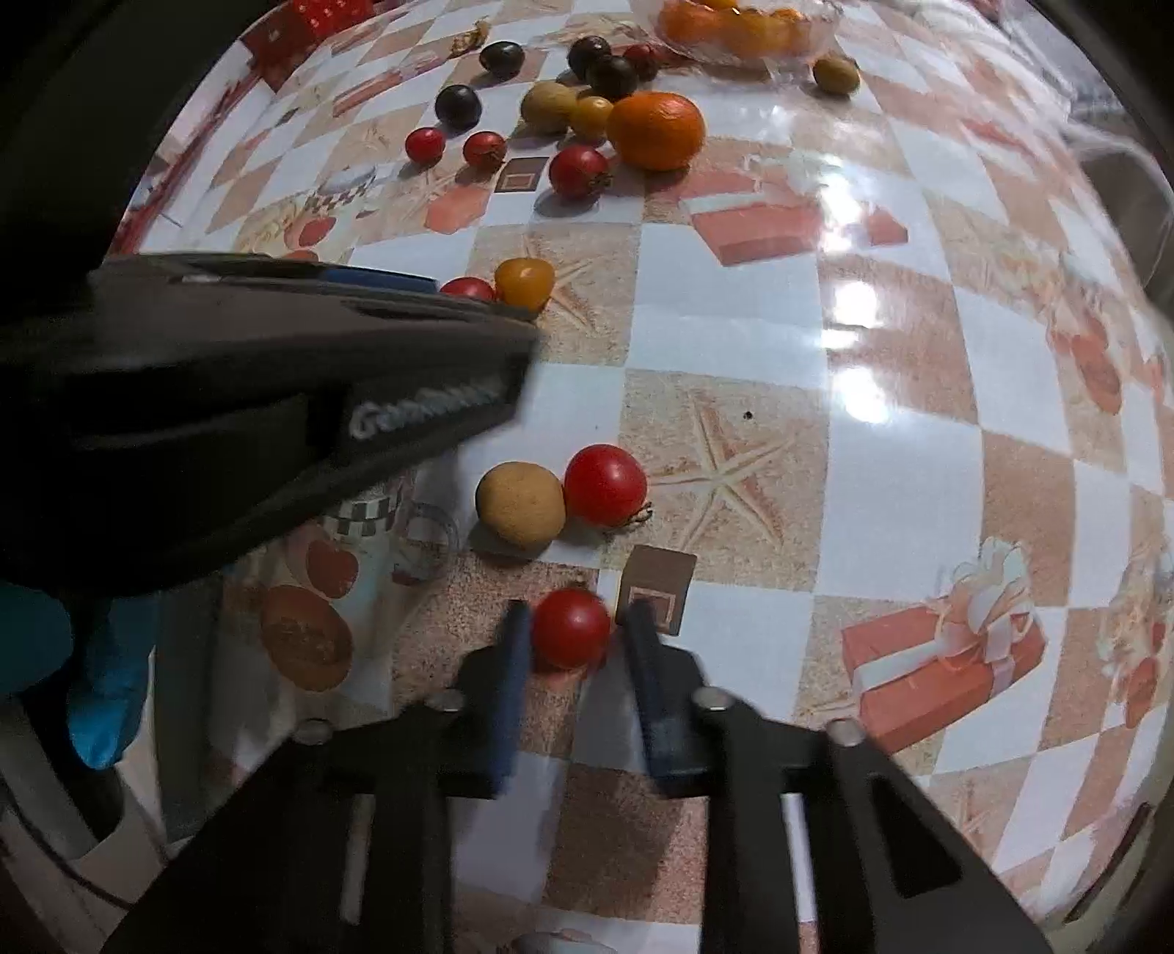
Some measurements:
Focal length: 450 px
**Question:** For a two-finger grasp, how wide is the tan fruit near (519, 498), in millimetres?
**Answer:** 24mm

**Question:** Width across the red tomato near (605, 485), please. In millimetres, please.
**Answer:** 22mm

